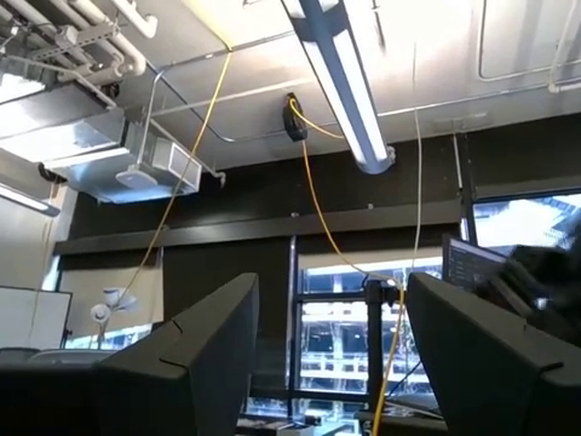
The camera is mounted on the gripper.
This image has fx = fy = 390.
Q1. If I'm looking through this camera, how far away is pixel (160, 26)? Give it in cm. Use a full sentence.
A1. From where the picture was taken, pixel (160, 26) is about 231.5 cm away.

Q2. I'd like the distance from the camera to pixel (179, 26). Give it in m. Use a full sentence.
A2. From the lens, pixel (179, 26) is about 2.311 m away.

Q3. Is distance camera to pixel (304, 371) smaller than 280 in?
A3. Yes.

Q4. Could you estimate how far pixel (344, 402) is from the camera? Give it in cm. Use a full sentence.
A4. From where the picture was taken, pixel (344, 402) is about 287.0 cm away.

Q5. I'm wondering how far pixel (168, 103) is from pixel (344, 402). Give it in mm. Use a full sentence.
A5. In the real scene, pixel (344, 402) and pixel (168, 103) are separated by 2585 mm, point to point.

